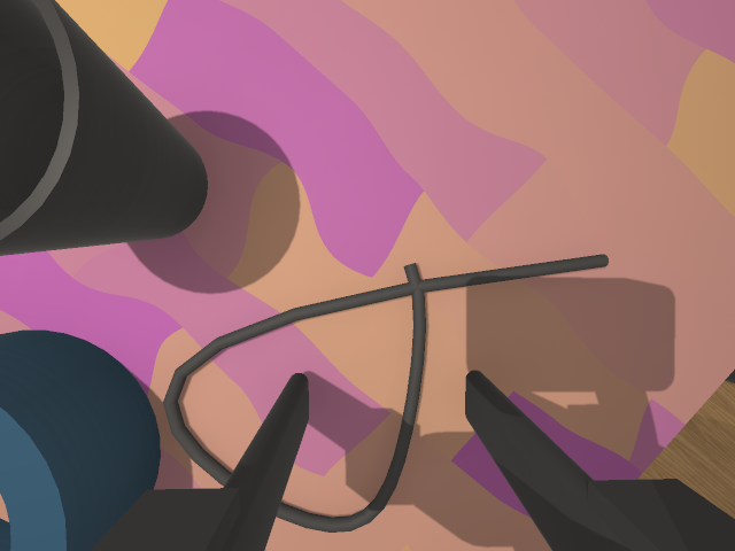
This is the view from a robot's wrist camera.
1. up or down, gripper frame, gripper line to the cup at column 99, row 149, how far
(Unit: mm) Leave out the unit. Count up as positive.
+86
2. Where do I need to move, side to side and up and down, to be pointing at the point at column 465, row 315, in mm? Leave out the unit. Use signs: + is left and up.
-37, +35
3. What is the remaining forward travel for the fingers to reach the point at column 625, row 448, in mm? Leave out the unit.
6
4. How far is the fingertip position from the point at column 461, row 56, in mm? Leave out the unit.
155
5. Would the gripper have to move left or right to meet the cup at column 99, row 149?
left
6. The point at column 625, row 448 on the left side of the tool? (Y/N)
N
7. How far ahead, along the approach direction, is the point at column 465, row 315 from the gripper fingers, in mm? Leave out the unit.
6
